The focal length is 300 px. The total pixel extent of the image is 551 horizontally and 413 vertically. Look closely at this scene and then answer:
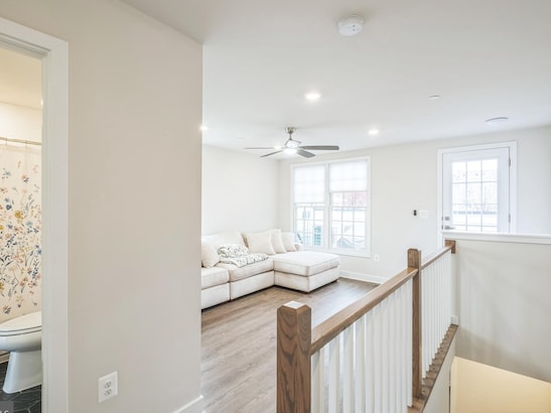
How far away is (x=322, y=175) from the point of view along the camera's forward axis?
6265 millimetres

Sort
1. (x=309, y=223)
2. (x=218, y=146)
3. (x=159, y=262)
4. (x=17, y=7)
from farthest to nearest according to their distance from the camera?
(x=309, y=223), (x=218, y=146), (x=159, y=262), (x=17, y=7)

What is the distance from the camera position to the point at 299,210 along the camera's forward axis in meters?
6.65

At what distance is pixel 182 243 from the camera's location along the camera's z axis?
1.87m

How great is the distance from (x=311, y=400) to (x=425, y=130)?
429cm

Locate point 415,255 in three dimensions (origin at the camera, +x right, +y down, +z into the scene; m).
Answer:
(0.92, 0.32, 1.98)

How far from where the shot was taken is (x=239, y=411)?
2.02 metres

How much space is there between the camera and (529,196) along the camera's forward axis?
417 cm

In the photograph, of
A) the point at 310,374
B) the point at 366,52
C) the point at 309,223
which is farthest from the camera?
the point at 309,223

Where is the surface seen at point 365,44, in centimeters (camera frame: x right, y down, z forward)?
(60, -109, 202)

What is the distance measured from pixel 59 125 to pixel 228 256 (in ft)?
11.8

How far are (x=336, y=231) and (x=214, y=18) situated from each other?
16.3ft

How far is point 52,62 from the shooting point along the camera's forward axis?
1.31m

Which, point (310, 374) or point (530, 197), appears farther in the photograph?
point (530, 197)

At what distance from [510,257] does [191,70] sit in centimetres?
354

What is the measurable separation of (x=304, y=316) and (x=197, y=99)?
62.9 inches

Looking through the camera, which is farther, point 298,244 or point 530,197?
point 298,244

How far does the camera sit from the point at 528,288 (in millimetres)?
3062

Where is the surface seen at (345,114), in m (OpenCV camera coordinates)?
(0.82, -1.09, 3.56)

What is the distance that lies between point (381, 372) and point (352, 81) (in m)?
2.23

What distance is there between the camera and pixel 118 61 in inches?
60.8

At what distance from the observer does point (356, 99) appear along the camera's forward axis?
3.06m

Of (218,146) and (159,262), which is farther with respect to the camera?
(218,146)
